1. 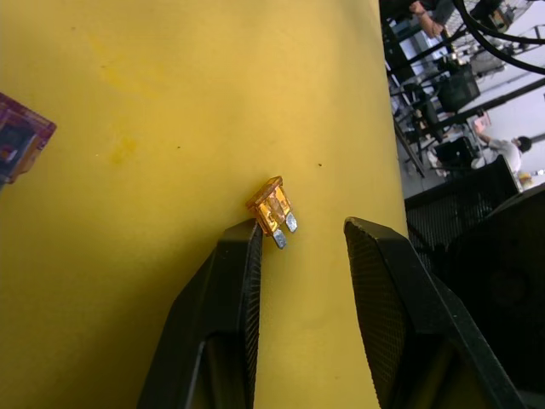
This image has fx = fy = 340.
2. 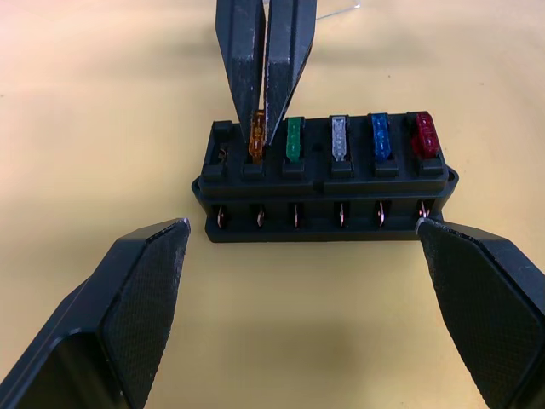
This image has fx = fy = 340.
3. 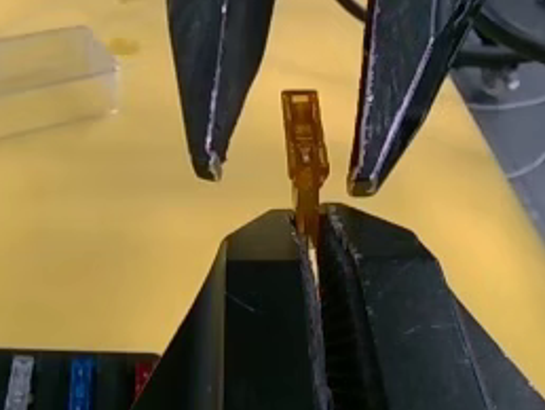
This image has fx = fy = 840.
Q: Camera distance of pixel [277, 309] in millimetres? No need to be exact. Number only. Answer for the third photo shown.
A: 72
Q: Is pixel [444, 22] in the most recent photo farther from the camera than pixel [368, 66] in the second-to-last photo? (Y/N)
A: N
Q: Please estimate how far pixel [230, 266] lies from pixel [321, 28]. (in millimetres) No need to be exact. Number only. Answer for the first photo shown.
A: 173
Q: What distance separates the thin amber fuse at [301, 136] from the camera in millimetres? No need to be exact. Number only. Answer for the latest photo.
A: 101
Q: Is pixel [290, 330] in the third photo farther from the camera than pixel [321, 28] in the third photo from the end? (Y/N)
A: N
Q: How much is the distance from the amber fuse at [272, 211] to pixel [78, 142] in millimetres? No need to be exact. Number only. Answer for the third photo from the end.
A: 53
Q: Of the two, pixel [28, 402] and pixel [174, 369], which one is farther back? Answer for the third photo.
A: pixel [28, 402]
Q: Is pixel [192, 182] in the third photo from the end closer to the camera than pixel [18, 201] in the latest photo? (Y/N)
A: Y
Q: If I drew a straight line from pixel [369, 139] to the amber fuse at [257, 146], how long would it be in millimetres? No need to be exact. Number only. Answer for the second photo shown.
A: 43
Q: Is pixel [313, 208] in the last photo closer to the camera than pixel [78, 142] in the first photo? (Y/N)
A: N
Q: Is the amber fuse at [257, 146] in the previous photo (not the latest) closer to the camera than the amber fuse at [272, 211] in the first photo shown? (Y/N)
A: N
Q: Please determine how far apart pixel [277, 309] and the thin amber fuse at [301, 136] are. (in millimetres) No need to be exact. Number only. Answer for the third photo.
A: 34
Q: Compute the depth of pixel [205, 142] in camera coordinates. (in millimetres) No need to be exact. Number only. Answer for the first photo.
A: 94
